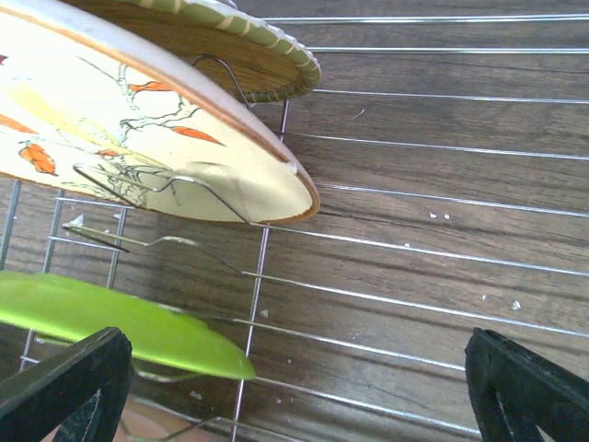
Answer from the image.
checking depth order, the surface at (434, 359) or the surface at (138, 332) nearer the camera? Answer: From the camera's viewpoint, the closer of the surface at (434, 359) and the surface at (138, 332) is the surface at (138, 332).
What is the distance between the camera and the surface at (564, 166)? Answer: By my estimate, the surface at (564, 166) is 21.0 cm from the camera.
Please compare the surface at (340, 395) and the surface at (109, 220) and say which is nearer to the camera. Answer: Of the surface at (340, 395) and the surface at (109, 220), the shallower in depth is the surface at (340, 395).
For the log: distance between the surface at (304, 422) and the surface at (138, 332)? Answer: The direct distance between the surface at (304, 422) and the surface at (138, 332) works out to 15.0 cm.
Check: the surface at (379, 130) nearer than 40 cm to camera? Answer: Yes.
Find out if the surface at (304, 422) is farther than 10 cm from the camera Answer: Yes.
